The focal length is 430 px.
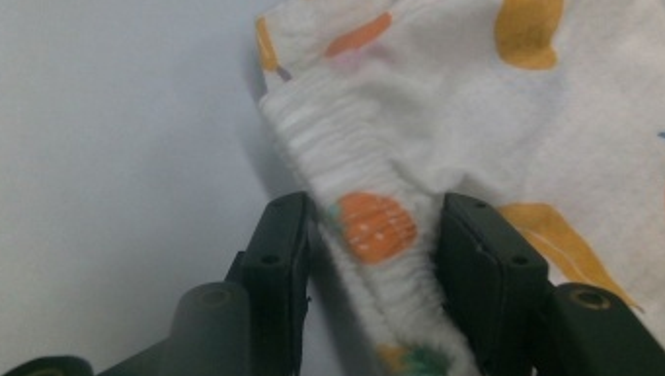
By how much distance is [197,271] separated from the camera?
0.105 meters

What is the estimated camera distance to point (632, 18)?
4.61 inches

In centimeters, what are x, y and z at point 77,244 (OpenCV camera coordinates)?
(-6.3, 1.4, 10.4)

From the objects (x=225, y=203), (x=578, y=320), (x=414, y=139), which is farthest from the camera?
(x=225, y=203)

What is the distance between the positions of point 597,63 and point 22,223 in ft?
0.501

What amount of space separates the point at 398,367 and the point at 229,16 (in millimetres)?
115

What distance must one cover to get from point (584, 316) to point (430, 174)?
0.122 feet

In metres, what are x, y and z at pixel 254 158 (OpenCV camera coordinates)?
(-0.022, -0.008, 0.118)

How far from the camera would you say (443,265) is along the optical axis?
8.1 centimetres

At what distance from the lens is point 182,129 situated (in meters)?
0.119

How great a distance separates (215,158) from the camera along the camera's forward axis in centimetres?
11.7

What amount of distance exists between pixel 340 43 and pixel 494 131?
3.9 cm

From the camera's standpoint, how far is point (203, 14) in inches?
5.29

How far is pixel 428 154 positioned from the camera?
0.087 metres

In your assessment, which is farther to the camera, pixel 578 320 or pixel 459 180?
pixel 459 180

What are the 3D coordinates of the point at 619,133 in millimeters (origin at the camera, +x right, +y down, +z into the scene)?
(70, -13, 103)

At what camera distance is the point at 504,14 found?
10.0 cm

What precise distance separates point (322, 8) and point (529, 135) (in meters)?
0.056

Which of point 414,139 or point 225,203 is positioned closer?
point 414,139

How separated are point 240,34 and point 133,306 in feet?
0.279

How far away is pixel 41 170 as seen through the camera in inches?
4.33

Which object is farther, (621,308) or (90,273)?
(90,273)

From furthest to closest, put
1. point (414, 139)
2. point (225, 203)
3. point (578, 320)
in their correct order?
1. point (225, 203)
2. point (414, 139)
3. point (578, 320)
